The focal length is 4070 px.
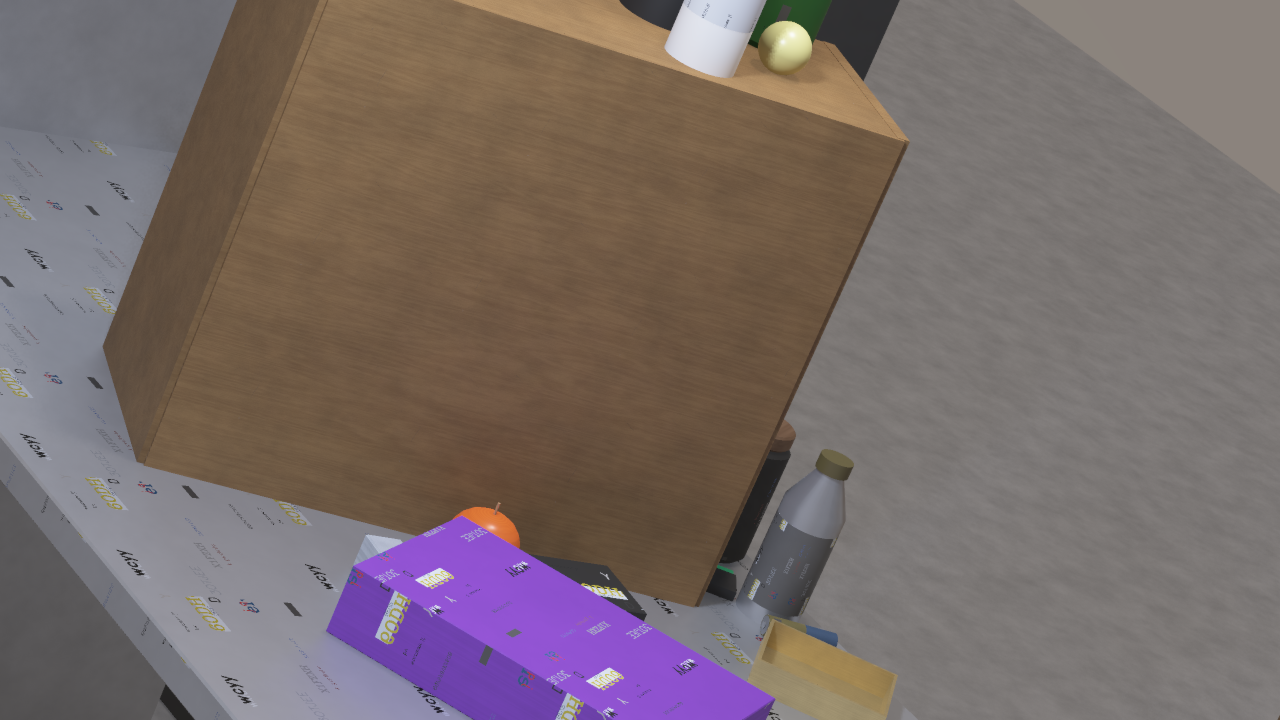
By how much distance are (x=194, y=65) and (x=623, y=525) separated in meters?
0.784

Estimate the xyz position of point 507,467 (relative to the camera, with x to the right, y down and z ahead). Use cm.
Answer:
(-10.8, 8.7, 330.7)

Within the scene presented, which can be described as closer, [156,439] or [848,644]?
[156,439]

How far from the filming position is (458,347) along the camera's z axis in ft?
10.658

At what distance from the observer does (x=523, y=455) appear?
10.846 ft

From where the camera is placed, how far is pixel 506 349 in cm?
326.0

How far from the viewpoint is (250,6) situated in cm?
326.6

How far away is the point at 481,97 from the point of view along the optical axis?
3159mm

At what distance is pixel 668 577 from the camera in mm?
3390

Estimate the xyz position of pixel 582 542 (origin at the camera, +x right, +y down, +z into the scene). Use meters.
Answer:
(-0.047, 0.150, 3.355)

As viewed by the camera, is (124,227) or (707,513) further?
(124,227)

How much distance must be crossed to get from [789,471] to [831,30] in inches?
70.17

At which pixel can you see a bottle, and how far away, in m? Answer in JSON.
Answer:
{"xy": [798, 542], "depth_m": 3.406}

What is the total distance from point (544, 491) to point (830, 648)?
276 millimetres

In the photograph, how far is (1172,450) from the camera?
269.90 inches

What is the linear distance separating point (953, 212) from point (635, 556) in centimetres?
433.3

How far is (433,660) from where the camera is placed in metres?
3.049

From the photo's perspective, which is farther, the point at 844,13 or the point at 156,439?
the point at 844,13

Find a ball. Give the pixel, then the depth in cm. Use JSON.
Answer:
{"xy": [785, 48], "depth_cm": 327.1}
